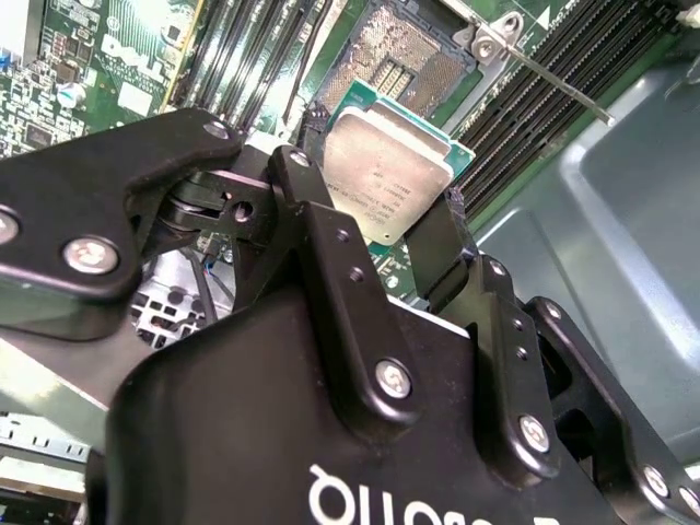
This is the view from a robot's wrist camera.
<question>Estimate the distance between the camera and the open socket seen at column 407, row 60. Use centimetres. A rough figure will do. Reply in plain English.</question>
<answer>The depth of the open socket seen at column 407, row 60 is 18 cm.</answer>
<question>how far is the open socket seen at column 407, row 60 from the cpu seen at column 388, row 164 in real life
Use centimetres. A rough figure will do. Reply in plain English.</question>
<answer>The distance of the cpu seen at column 388, row 164 from the open socket seen at column 407, row 60 is about 7 cm.</answer>
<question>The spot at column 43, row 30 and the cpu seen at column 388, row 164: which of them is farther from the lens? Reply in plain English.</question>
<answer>Of the two, the spot at column 43, row 30 and the cpu seen at column 388, row 164, the farther is the spot at column 43, row 30.</answer>
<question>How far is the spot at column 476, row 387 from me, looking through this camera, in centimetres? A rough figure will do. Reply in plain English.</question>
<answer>The spot at column 476, row 387 sits 9 cm from the camera.</answer>
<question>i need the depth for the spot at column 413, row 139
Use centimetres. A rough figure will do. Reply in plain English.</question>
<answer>In camera coordinates, the spot at column 413, row 139 has a depth of 14 cm.</answer>
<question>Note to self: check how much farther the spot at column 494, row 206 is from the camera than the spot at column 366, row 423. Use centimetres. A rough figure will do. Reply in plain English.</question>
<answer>The extra depth of the spot at column 494, row 206 over the spot at column 366, row 423 is 17 cm.</answer>
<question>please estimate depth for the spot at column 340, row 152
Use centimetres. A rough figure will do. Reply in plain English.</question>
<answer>The distance between the lens and the spot at column 340, row 152 is 14 cm.</answer>
